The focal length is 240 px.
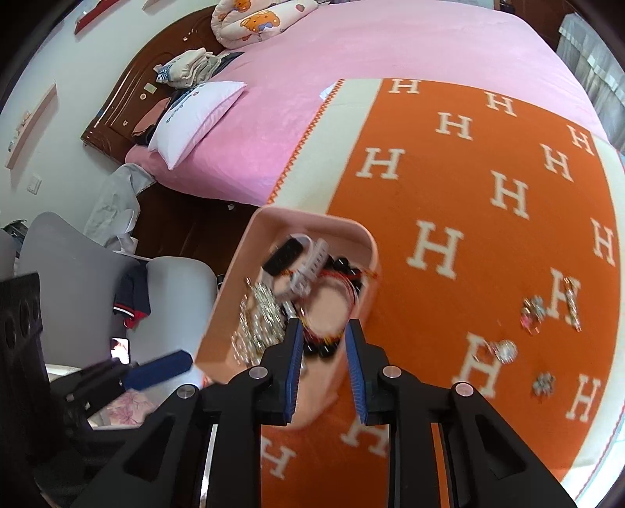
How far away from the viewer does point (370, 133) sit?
261mm

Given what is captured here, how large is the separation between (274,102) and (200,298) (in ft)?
1.941

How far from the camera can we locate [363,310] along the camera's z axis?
0.181 metres

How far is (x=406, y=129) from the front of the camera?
0.806 feet

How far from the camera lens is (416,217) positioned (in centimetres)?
21.4

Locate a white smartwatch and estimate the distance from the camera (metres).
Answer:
[296,254], 0.236 metres

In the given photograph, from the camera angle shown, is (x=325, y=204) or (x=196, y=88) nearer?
(x=325, y=204)

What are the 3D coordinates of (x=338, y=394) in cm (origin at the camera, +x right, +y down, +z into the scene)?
(1.4, 11.1, 19.2)

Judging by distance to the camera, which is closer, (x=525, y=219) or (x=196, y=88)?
(x=525, y=219)

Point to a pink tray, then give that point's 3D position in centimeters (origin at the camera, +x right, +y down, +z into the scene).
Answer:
(238, 281), at (-8.4, 1.2, 22.7)

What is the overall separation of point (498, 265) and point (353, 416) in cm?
18.8

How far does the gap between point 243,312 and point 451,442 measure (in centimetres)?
21.9

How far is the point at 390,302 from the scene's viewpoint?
202 millimetres

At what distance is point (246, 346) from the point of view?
227 millimetres

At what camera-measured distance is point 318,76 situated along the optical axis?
55.5 centimetres

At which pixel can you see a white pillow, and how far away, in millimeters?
(195, 117), 591 millimeters

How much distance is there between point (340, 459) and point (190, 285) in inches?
21.39

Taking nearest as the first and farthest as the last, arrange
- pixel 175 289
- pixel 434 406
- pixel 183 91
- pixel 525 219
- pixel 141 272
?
1. pixel 434 406
2. pixel 525 219
3. pixel 175 289
4. pixel 141 272
5. pixel 183 91

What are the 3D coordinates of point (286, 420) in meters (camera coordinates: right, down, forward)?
(-0.012, 0.051, 0.068)

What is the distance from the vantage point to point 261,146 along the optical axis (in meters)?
0.539

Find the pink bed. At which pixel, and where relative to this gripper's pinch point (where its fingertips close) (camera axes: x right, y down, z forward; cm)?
(351,70), offset (8.1, -61.4, 38.6)
